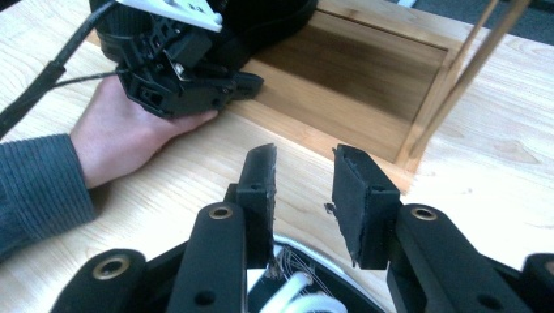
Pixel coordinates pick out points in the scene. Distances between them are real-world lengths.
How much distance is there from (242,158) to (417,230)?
0.230 meters

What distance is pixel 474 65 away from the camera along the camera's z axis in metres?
0.174

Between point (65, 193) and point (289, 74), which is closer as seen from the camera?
point (65, 193)

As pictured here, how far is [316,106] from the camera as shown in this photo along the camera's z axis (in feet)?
1.018

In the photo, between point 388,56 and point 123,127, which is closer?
point 123,127

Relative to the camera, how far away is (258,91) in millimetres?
324

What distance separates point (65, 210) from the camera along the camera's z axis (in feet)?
0.731

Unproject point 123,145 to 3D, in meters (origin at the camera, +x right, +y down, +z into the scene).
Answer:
(-0.126, -0.010, 0.233)

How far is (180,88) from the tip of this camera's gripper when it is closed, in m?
0.149

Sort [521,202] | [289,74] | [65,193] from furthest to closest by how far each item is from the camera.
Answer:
[289,74], [521,202], [65,193]

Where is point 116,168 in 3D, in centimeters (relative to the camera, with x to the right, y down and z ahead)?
(-13.4, 1.0, 23.7)

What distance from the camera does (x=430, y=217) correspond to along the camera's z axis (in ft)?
0.237

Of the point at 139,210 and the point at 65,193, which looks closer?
the point at 65,193

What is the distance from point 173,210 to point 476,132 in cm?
31.0

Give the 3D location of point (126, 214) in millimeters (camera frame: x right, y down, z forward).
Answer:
(-139, 53, 262)

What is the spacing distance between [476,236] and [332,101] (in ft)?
0.601

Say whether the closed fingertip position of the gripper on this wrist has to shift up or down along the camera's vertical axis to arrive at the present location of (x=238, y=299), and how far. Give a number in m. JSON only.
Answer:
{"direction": "down", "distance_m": 0.016}

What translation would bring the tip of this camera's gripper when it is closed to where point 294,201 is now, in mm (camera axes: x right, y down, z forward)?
(8, 32, 147)

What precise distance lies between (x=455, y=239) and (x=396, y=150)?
8.97 inches

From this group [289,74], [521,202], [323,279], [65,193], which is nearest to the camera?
[323,279]

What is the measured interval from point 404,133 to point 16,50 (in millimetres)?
522

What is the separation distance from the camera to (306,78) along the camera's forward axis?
332 millimetres

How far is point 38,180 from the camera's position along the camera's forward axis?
0.675 ft

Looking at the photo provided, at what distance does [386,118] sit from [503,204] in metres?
0.128

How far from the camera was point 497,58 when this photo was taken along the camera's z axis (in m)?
0.340

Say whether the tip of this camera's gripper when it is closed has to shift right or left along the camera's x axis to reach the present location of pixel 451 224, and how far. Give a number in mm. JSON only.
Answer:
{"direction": "right", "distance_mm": 34}

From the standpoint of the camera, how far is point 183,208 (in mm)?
262
